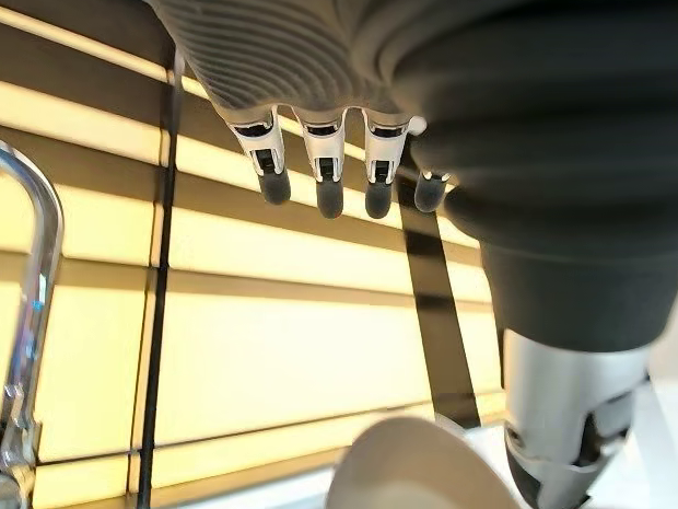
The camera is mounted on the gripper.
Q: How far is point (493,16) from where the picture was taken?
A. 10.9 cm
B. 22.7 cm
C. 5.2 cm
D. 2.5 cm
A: C
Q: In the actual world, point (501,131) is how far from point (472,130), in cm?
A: 0.5 cm
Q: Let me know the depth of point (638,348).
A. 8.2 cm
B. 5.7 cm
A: A
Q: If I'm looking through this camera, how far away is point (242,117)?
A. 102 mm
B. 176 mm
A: A
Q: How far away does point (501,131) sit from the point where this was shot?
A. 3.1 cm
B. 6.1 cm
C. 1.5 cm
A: B
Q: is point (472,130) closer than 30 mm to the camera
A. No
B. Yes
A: A
